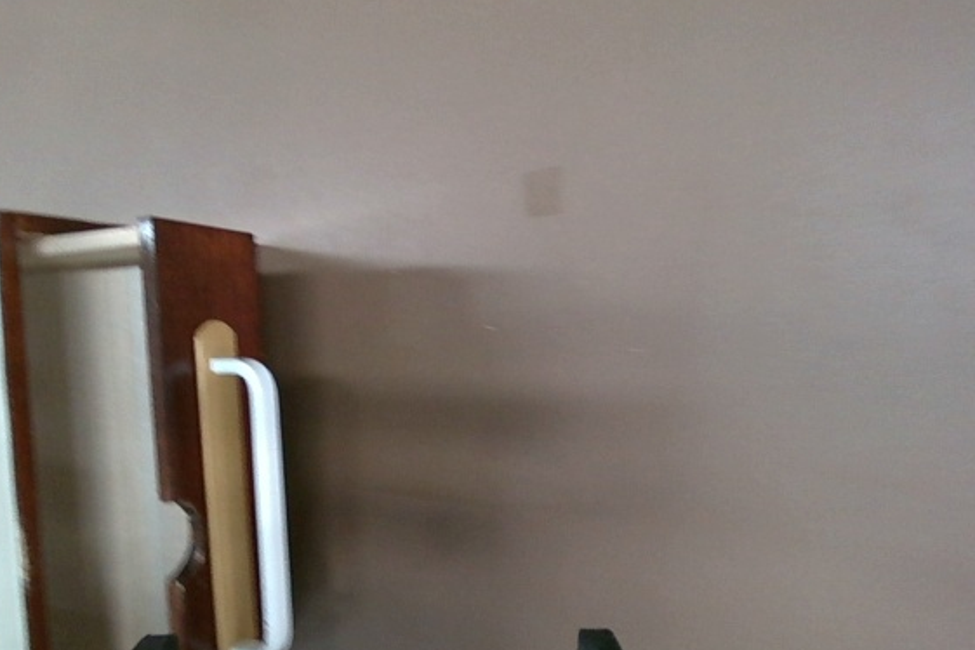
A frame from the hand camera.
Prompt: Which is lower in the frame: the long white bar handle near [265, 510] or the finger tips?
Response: the finger tips

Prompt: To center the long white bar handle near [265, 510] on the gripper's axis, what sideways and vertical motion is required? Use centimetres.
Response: left by 7.4 cm, down by 4.6 cm

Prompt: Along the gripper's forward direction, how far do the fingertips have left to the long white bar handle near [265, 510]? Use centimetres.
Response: approx. 20.4 cm

